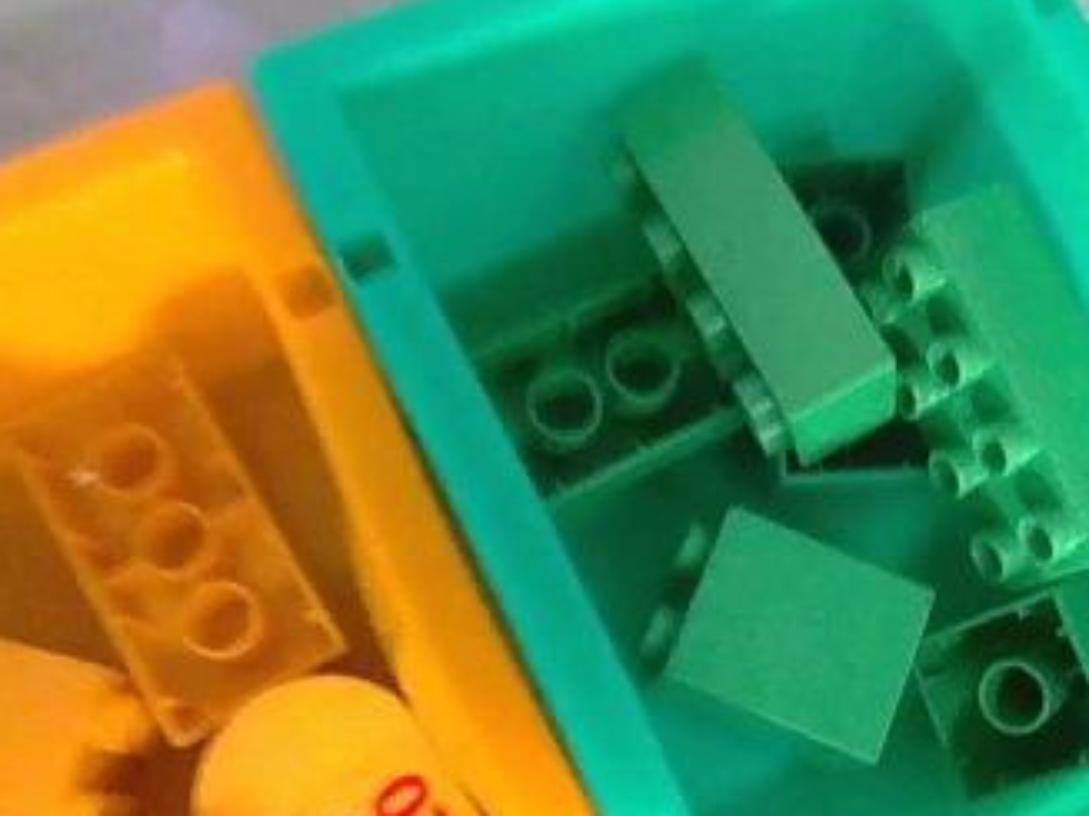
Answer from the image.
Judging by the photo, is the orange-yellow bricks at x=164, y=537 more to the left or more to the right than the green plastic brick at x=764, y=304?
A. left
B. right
A

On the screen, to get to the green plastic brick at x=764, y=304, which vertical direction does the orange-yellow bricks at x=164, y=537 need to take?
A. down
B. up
B

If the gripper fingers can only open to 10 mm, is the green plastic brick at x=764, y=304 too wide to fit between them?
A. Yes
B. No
A

